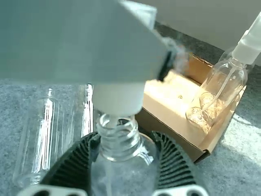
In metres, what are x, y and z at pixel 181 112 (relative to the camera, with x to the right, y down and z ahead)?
(0.068, 0.020, 0.272)

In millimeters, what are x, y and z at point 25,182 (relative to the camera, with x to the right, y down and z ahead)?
(-107, 82, 179)

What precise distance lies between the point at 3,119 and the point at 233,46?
439mm

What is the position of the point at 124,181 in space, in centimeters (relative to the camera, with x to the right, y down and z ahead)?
(-0.6, 4.4, 9.7)

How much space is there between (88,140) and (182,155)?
0.171ft

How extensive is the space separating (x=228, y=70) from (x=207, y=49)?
0.228 meters

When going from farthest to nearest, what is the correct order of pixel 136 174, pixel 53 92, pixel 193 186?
1. pixel 53 92
2. pixel 136 174
3. pixel 193 186

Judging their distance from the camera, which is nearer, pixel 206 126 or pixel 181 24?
pixel 206 126

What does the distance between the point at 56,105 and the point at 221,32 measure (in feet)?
1.199

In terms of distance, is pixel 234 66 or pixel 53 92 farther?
pixel 53 92

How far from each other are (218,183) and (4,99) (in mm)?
284

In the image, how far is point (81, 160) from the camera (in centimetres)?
9.2

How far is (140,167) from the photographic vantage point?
0.101 meters

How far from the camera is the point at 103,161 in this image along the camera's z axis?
100mm

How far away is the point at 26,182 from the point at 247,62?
25.0 cm

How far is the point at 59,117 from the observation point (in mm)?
234

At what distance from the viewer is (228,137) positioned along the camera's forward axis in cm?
25.7

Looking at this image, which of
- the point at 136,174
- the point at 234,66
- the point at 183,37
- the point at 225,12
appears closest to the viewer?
the point at 136,174

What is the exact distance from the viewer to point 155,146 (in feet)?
0.358

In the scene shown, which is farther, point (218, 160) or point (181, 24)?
point (181, 24)

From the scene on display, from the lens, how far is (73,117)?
0.239m

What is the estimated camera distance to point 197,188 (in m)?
0.074

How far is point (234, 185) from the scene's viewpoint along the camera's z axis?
212 millimetres
